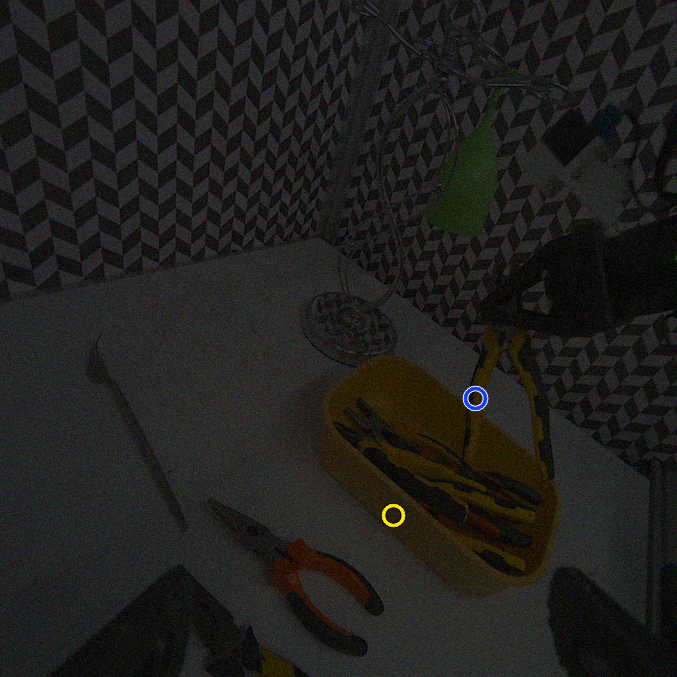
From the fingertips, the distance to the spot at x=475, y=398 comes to 29.5 cm.
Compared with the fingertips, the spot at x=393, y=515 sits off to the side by 3.6 cm to the right.
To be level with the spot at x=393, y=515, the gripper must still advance 18.4 cm.
